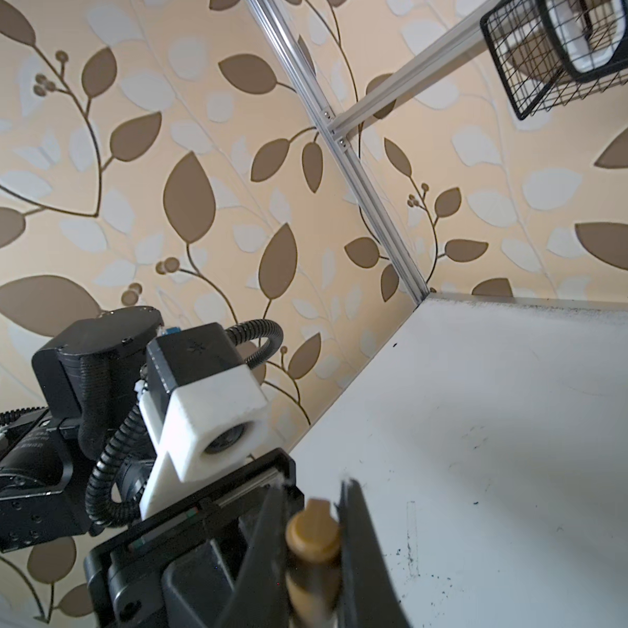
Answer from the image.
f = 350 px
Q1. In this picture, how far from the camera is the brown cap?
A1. 7.5 cm

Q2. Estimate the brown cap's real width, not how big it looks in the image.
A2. 1.2 cm

